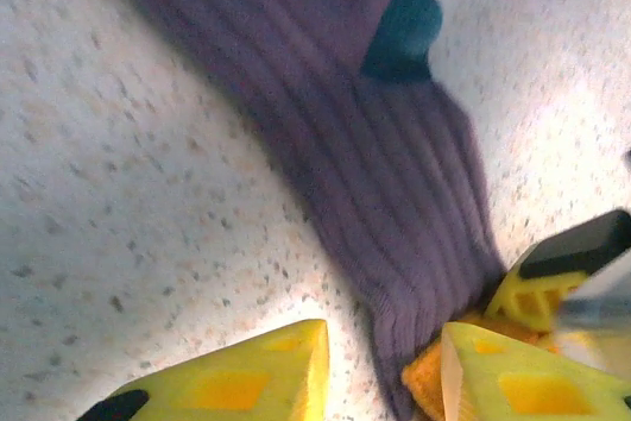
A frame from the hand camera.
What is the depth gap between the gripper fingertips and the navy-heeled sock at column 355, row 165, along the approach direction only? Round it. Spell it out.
Nine centimetres
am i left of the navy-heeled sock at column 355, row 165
No
